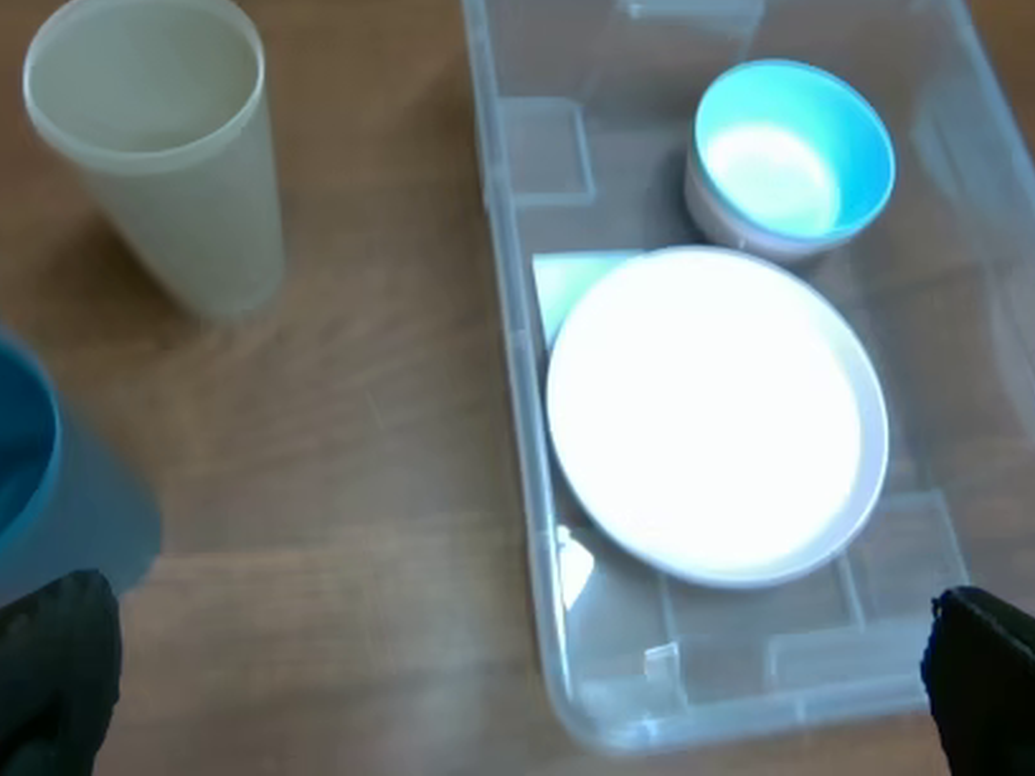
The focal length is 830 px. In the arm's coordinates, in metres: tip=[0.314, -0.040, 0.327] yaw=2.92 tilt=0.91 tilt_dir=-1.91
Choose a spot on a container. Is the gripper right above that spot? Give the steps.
Container: pixel (617, 13)
Spot straight below the gripper: (420, 686)
Gap right in the image ≈ 0.089 m
Gap up in the image ≈ 0.353 m
Image right, in the arm's axes = (cos(yaw), sin(yaw)) = (cos(2.92), sin(2.92)) = (-0.976, 0.220)
Image up, in the arm's axes = (-sin(yaw), cos(yaw)) = (-0.220, -0.976)
Move = gap right × image right + gap up × image up = 0.089 × (-0.976, 0.220) + 0.353 × (-0.220, -0.976) = (-0.165, -0.325) m
Target = tip + move = (0.314, -0.040) + (-0.165, -0.325) = (0.149, -0.365) m
Distance to move = √((-0.165)² + (-0.325)²) = 0.364 m
Lined up (within 0.02 m)? 0.364 ≥ 0.02, so no
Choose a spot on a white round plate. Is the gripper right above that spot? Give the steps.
White round plate: pixel (714, 386)
Spot straight below the gripper: (420, 686)
Gap right in the image ≈ 0.153 m
Gap up in the image ≈ 0.154 m
Image right, in the arm's axes = (cos(yaw), sin(yaw)) = (cos(2.92), sin(2.92)) = (-0.976, 0.220)
Image up, in the arm's axes = (-sin(yaw), cos(yaw)) = (-0.220, -0.976)
Move = gap right × image right + gap up × image up = 0.153 × (-0.976, 0.220) + 0.154 × (-0.220, -0.976) = (-0.183, -0.117) m
Target = tip + move = (0.314, -0.040) + (-0.183, -0.117) = (0.131, -0.157) m
Distance to move = √((-0.183)² + (-0.117)²) = 0.217 m
Lined up (within 0.02 m)? 0.217 ≥ 0.02, so no
